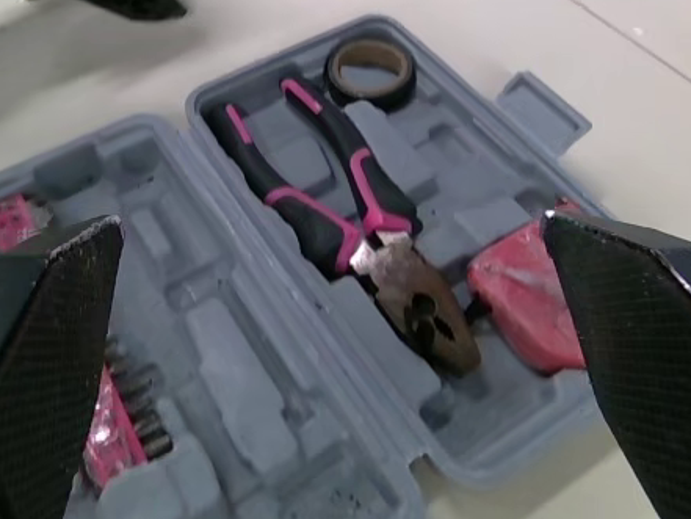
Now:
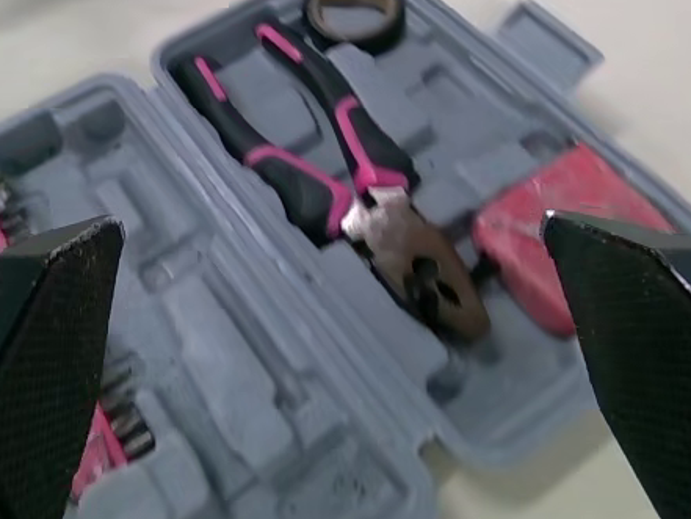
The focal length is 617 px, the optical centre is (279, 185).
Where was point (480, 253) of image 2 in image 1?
[473, 294]
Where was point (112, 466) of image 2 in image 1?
[133, 462]
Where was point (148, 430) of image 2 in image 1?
[166, 434]
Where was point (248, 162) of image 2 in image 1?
[269, 200]
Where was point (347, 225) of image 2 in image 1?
[355, 261]
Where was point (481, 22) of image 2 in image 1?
[484, 89]
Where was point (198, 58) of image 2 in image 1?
[228, 105]
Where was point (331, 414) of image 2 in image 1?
[333, 431]
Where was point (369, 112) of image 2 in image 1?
[379, 162]
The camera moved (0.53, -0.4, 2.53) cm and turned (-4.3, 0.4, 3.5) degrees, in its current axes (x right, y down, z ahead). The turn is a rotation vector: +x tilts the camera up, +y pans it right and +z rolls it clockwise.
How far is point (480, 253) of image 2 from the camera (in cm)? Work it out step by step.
Same point in image 1: (473, 294)
Lens distortion: small
Without the rotation = (473, 294) rotated by (4.3, -0.4, -3.5) degrees = (471, 235)
Disparity in y = 235 - 253 = -18 px
Pixels from centre = 235 - 185 = 50 px
Depth = (focal length * move down - pixels from centre * move ahead) / disparity = (617 * (-0.4) - 50 * 2.53) / (-18) = (-246.8 - 126.5) / (-18) = -373.3 / (-18) = 20.7 cm
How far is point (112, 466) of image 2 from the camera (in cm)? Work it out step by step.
Same point in image 1: (133, 462)
Lens distortion: small
Without the rotation = (133, 462) rotated by (4.3, -0.4, -3.5) degrees = (148, 417)
Disparity in y = 417 - 466 = -49 px
Pixels from centre = 417 - 185 = 232 px
Depth = (focal length * move down - pixels from centre * move ahead) / disparity = (617 * (-0.4) - 232 * 2.53) / (-49) = (-246.8 - 586.96) / (-49) = -833.76 / (-49) = 17.0 cm
